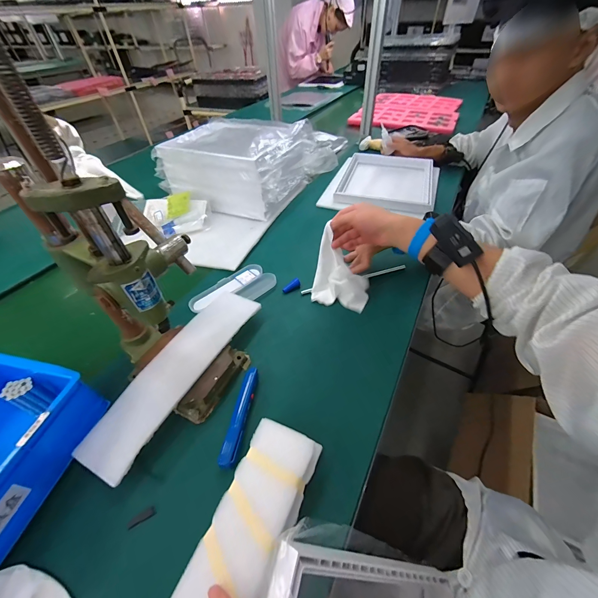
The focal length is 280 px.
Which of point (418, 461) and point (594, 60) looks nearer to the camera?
point (418, 461)

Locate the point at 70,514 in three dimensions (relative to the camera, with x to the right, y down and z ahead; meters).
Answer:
(-0.277, 0.261, 0.337)

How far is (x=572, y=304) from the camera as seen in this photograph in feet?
0.960

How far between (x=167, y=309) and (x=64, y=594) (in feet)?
1.040

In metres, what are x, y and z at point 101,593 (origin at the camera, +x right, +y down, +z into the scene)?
(-0.208, 0.311, 0.292)

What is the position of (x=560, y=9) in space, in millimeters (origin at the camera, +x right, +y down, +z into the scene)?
(438, -484, 463)

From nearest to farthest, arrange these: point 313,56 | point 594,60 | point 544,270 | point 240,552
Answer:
1. point 240,552
2. point 544,270
3. point 594,60
4. point 313,56

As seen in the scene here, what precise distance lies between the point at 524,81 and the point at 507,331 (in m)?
0.534

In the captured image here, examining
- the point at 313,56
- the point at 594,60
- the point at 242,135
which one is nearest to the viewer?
the point at 242,135

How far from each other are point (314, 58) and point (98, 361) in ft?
6.871

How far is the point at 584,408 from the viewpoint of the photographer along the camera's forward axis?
25.7cm

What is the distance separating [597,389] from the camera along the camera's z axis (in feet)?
0.791

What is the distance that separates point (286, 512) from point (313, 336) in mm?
260

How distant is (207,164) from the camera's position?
71.5 centimetres

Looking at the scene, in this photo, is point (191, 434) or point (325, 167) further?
point (325, 167)

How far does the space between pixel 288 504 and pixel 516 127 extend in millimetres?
871

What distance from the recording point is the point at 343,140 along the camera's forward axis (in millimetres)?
1103

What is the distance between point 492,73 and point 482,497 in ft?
2.791

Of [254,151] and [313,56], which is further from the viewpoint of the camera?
[313,56]

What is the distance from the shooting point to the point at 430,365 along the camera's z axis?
1186 millimetres

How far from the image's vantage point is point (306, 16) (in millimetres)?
1653

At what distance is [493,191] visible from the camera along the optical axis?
0.616 m

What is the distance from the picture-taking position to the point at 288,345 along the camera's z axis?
490 millimetres
